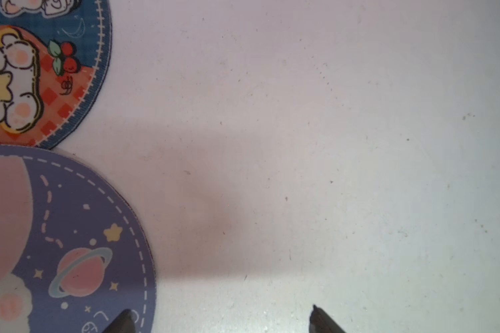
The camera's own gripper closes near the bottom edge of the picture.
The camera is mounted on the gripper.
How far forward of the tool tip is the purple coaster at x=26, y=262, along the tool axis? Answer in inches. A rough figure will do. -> 2 in
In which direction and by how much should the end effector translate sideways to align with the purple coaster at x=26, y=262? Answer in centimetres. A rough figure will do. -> 12 cm left
